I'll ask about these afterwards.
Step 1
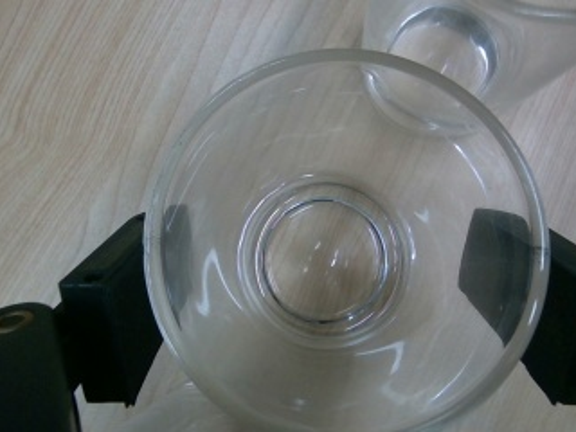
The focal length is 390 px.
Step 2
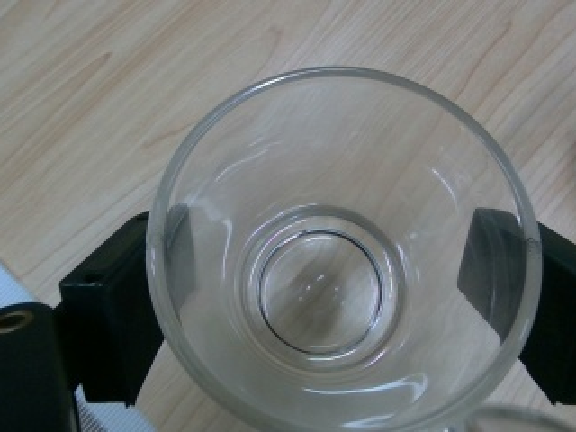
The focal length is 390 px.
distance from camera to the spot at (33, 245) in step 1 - 16 cm
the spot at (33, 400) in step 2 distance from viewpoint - 5 cm
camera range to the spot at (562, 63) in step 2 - 21 cm
